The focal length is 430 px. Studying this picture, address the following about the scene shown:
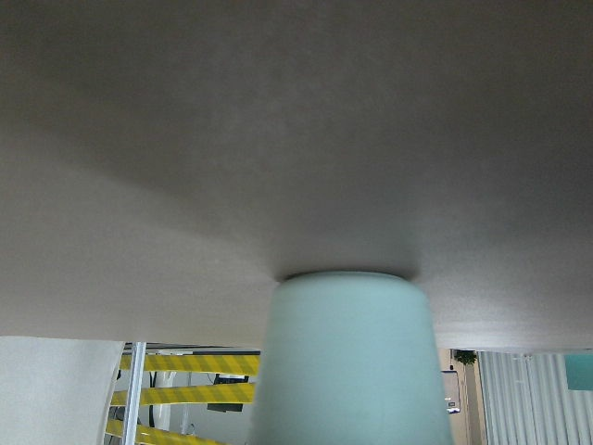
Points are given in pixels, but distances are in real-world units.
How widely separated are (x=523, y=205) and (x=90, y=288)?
176 mm

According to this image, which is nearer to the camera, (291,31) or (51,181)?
(291,31)

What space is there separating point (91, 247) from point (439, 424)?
0.111m

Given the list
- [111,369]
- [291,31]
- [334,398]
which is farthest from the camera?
[111,369]

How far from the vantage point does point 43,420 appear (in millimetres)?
1112

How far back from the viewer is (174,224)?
100mm

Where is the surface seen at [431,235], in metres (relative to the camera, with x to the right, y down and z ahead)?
(0.033, 0.002, 0.104)

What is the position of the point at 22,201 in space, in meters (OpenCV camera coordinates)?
(-0.055, -0.005, 0.087)

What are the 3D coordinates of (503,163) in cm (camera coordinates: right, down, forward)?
(3.2, -1.0, 6.7)

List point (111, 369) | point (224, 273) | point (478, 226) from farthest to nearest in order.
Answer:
point (111, 369)
point (224, 273)
point (478, 226)

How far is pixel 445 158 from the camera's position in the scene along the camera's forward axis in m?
0.066

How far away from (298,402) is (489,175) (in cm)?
8.4

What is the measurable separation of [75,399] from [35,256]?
1.249m

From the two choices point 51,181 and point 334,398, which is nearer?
point 51,181

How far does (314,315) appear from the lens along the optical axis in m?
0.136

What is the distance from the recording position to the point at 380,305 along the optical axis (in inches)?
5.29

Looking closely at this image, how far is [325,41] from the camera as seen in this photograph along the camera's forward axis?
0.043 m

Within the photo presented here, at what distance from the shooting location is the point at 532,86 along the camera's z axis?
0.049 metres

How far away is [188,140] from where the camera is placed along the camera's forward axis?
6.2cm

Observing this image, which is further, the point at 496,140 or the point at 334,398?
the point at 334,398

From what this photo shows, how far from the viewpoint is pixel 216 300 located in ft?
0.738

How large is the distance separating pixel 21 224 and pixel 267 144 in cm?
7.4

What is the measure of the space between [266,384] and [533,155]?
4.12 inches
